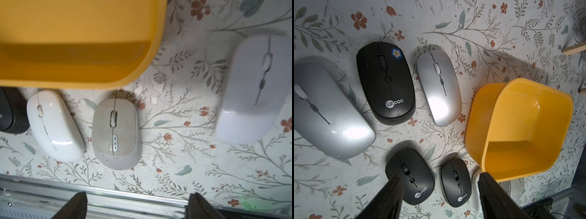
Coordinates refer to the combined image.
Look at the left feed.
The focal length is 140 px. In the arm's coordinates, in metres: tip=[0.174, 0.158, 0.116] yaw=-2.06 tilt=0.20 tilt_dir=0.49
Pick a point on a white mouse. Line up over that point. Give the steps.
White mouse: at (255, 90)
Going straight down, the gripper lands at: (153, 129)
Offset right in the image: about 0.103 m
Offset up in the image: about 0.060 m
Image right, in the arm's axes = (cos(yaw), sin(yaw)) = (cos(-2.06), sin(-2.06)) = (-0.470, -0.883)
Image up, in the arm's axes = (-sin(yaw), cos(yaw)) = (0.883, -0.470)
Move = offset right * image right + offset up * image up = 0.103 * (-0.470, -0.883) + 0.060 * (0.883, -0.470) = (0.005, -0.119) m
Target = tip + move = (0.174, 0.158) + (0.005, -0.119) = (0.179, 0.039) m
Length of the move = sqrt(0.005^2 + (-0.119)^2) = 0.119 m
Lined up to begin with (within 0.02 m)? 0.119 >= 0.02, so no
